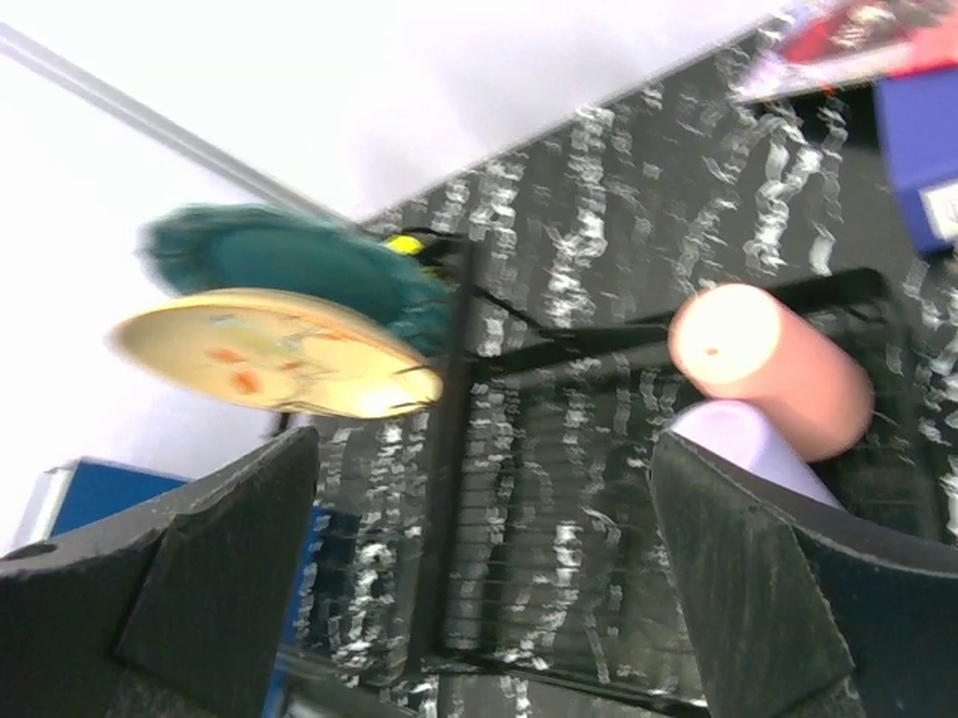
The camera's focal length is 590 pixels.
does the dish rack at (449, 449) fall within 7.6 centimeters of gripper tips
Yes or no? No.
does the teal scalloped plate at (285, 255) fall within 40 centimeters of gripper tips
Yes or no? Yes.
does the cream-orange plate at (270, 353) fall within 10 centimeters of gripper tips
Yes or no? No.
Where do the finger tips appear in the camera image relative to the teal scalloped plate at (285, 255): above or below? Below.
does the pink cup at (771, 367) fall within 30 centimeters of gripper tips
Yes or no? Yes.
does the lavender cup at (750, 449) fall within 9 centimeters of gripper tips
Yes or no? No.
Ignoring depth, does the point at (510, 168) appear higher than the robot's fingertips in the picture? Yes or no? Yes.
